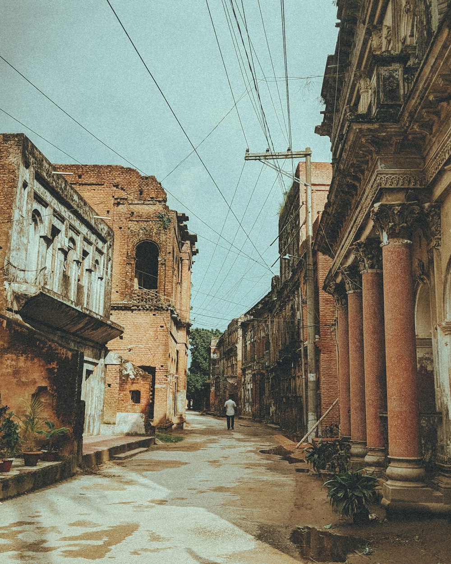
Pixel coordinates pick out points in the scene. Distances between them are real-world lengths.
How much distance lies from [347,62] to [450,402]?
11328 millimetres

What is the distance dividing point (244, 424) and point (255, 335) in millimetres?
10882

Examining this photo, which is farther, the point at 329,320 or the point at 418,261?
the point at 329,320

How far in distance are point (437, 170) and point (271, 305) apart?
97.1 ft

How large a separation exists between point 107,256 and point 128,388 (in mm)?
5484

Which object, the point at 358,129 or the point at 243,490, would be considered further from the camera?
the point at 243,490

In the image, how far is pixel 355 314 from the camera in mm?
13430

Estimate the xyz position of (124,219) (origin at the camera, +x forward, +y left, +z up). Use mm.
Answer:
(28297, 5100, 3169)

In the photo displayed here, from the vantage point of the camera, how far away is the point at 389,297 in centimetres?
870

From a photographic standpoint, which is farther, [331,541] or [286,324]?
[286,324]

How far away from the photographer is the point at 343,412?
1512cm

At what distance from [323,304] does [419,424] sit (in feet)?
47.1

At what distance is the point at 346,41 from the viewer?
51.0 ft

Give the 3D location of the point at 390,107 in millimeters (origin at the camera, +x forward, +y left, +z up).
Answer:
(8664, -2549, 2689)

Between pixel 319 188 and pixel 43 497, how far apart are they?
20.5 meters

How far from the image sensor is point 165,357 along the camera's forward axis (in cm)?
2630

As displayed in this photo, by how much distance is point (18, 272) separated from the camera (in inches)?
542

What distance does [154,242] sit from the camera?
2802 cm

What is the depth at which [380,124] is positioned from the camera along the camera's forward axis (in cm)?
851

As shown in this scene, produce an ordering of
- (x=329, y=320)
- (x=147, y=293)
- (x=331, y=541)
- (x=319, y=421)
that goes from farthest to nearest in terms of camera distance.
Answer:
(x=147, y=293) → (x=329, y=320) → (x=319, y=421) → (x=331, y=541)

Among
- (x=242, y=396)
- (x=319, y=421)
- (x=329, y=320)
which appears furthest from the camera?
(x=242, y=396)

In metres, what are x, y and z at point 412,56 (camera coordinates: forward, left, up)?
(9.36, -3.11, 3.76)

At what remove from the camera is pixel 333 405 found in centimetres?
2122
